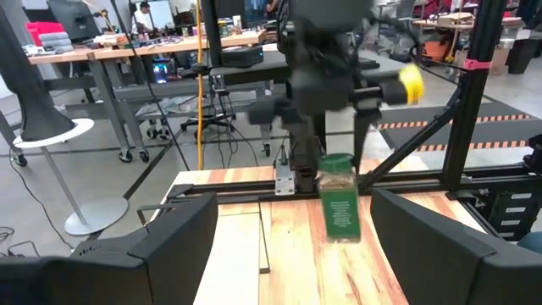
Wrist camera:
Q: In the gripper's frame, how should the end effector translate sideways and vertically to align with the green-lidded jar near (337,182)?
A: right 65 millimetres, then down 85 millimetres
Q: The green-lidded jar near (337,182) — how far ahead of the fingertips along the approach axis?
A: 198 millimetres
